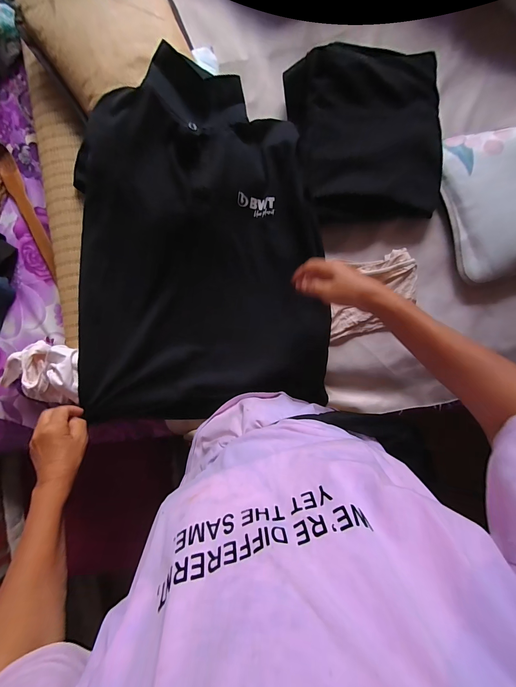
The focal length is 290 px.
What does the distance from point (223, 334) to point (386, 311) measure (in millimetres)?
291

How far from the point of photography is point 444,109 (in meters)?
0.511

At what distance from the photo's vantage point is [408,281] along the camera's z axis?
49.9cm

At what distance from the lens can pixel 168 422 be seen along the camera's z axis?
554 mm

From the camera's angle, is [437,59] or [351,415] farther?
[437,59]

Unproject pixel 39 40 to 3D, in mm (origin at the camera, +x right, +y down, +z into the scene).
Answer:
(-347, -481, 454)

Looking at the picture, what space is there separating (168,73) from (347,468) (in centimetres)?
59.4

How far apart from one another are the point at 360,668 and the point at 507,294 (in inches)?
23.10

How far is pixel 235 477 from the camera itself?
0.259 m

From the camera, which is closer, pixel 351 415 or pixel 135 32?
pixel 351 415

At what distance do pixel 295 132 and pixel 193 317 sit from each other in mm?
362

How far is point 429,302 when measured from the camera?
515 mm

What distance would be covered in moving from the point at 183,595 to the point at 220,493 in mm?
75

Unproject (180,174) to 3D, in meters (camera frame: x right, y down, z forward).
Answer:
(-0.121, -0.266, 0.450)

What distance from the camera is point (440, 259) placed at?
1.662 ft

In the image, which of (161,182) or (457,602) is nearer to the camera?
(457,602)

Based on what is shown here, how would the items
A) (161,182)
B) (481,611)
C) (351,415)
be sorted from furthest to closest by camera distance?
(161,182)
(351,415)
(481,611)

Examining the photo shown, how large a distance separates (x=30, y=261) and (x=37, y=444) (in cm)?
37.6

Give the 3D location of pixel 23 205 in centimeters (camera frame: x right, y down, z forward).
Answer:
(-46.9, -27.6, 57.3)

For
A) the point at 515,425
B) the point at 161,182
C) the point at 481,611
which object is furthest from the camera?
the point at 161,182

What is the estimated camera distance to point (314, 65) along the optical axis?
0.474 m

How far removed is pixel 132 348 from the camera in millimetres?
496

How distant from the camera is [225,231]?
494 mm
